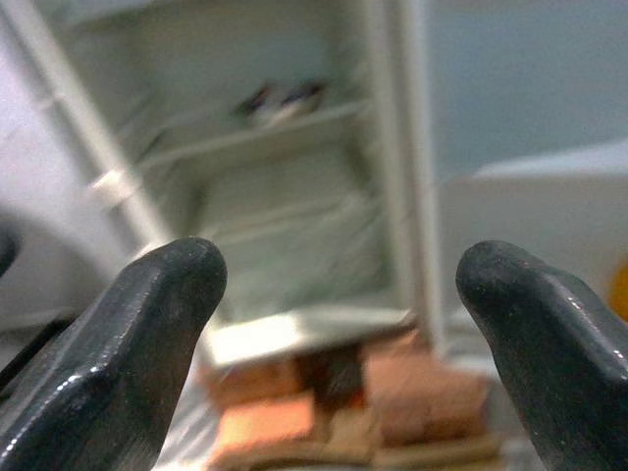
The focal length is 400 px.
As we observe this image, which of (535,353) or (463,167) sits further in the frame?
(463,167)

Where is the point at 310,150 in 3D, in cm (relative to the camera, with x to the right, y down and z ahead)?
(-1.4, -19.5, 91.5)

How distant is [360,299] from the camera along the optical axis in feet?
2.811

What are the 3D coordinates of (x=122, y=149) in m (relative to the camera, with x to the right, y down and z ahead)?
(-0.288, -0.128, 0.589)

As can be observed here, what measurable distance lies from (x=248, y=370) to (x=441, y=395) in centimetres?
39.1

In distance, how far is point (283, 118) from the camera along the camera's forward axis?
623 mm

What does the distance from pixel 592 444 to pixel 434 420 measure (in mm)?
809

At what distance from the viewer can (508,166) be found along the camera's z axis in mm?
458

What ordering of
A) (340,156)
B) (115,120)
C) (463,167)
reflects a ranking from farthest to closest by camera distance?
(340,156) > (115,120) > (463,167)

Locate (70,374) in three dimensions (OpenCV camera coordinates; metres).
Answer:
(-0.035, 0.020, 0.056)

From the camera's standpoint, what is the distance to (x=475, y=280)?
93 mm

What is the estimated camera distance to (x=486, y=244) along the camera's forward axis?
94mm

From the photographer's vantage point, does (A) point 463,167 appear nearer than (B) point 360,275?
Yes

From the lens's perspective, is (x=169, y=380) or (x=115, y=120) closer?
(x=169, y=380)

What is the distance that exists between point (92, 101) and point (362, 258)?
21.24 inches

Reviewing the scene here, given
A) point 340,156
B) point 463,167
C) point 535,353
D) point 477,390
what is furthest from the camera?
point 340,156

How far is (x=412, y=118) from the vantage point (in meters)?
0.528

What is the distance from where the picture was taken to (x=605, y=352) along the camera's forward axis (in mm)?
59

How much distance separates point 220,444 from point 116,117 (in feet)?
2.219

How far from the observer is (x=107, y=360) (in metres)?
0.058

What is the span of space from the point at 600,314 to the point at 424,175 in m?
0.437

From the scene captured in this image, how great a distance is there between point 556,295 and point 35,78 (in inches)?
23.49

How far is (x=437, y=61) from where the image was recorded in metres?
0.406
